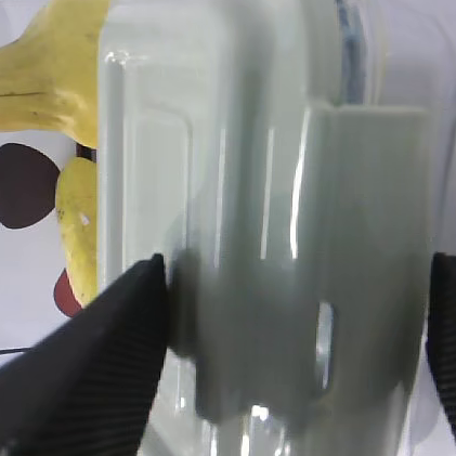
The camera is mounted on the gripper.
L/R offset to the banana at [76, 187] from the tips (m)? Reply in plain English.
The left/right displacement of the banana at [76, 187] relative to the tool tip is 0.121 metres to the left.
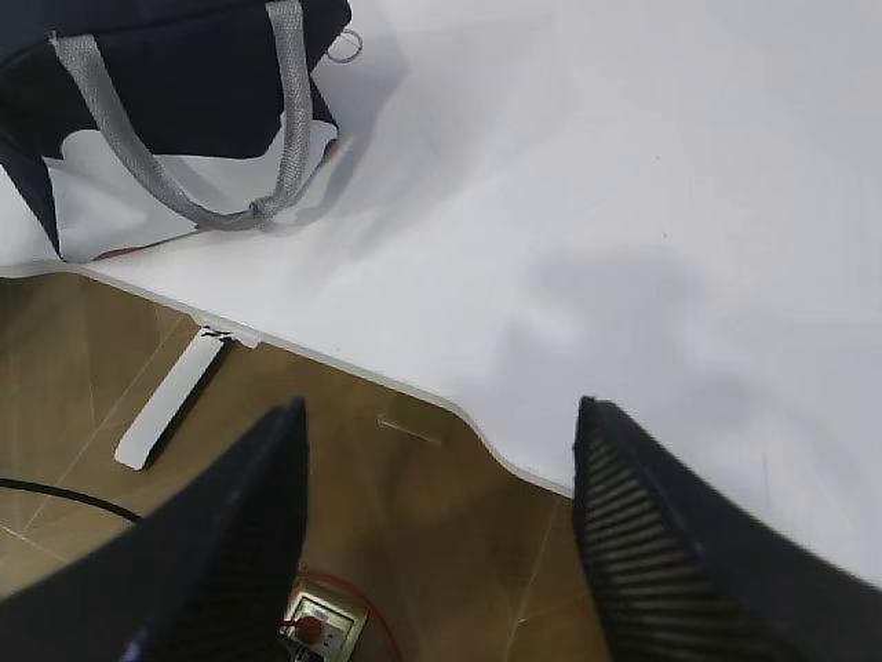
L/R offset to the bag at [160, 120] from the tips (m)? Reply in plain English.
The left/right displacement of the bag at [160, 120] relative to the tool tip is 0.155 metres to the left.
